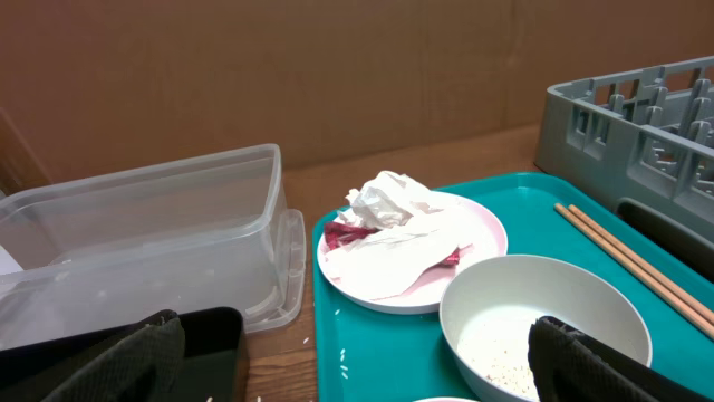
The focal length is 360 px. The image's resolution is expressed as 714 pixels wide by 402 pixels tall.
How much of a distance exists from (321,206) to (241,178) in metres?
0.114

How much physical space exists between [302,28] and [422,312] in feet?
1.409

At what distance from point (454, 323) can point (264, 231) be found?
0.514 ft

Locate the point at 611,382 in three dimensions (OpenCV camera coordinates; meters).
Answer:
(0.047, 0.033, 0.066)

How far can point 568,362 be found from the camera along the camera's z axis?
0.258 ft

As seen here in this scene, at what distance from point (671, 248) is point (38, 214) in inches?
26.07

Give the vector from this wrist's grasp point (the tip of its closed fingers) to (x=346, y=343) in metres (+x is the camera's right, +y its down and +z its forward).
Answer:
(-0.008, 0.079, 0.195)

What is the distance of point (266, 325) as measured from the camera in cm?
31.4

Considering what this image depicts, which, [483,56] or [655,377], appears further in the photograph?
[483,56]

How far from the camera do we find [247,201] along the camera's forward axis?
1.478 feet

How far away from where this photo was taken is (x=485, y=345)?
0.263 meters

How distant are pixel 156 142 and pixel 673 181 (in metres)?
0.667

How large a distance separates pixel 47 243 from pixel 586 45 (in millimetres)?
815

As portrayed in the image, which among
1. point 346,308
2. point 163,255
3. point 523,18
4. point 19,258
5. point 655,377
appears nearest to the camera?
point 655,377

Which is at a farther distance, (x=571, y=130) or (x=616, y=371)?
(x=571, y=130)

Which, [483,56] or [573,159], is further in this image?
[483,56]

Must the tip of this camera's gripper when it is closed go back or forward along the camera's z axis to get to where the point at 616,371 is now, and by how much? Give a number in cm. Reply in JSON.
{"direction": "back", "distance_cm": 3.0}

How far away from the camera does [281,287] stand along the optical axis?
1.097 ft

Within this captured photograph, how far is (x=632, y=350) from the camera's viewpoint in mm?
210

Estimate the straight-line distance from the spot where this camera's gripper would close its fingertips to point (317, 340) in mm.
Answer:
206

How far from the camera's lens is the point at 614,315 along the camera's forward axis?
0.233m

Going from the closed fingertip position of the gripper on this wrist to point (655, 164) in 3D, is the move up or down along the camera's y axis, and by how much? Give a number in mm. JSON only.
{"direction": "up", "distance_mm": 68}

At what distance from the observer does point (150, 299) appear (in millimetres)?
294

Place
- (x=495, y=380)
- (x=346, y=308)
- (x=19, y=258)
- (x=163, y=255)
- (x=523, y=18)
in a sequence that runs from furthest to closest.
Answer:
(x=523, y=18) > (x=19, y=258) > (x=346, y=308) > (x=163, y=255) > (x=495, y=380)

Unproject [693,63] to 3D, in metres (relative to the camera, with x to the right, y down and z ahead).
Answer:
(0.433, -0.180, 0.464)

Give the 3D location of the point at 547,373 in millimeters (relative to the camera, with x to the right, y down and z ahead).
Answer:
(46, 42, 87)

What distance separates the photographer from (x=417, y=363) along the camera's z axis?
0.873 feet
